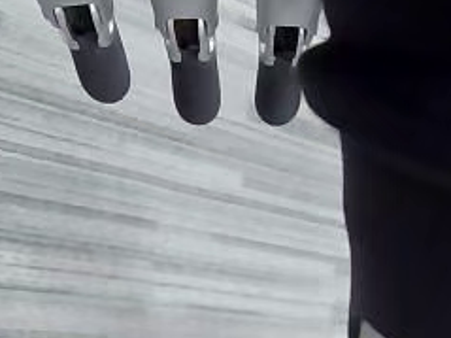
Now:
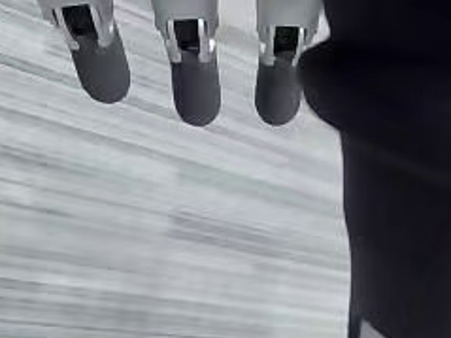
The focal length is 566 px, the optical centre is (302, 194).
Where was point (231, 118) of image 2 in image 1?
hidden
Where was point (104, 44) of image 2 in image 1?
on the gripper
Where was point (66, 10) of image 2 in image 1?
on the gripper
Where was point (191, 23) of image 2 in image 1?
on the gripper
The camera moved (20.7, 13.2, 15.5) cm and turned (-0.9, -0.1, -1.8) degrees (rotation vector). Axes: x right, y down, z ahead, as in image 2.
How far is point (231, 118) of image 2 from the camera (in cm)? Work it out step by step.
Same point in image 1: hidden, so can't triangulate
Estimated depth ~ 69.0 cm
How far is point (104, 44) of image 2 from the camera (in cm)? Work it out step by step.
Same point in image 1: it moves with the camera, so can't triangulate
Estimated depth ~ 15.4 cm
